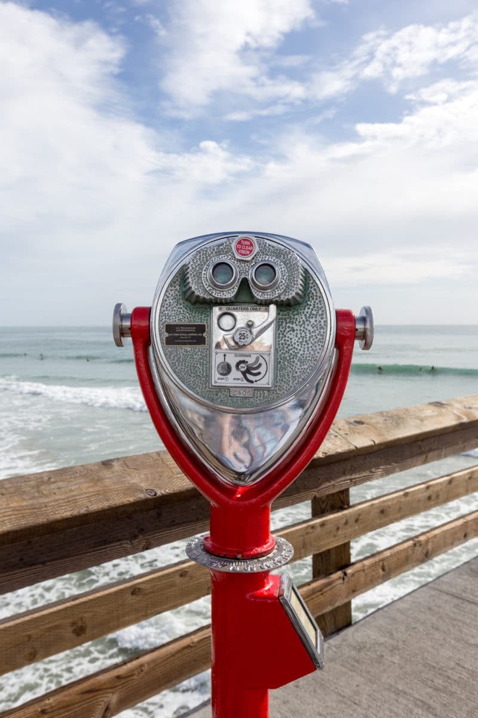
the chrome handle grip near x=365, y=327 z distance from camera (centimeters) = 141
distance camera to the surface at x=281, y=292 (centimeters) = 137
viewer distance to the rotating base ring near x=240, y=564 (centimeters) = 144
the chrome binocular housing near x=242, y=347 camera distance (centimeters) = 135
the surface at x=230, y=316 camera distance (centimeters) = 137
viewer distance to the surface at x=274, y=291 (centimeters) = 137
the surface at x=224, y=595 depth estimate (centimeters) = 147
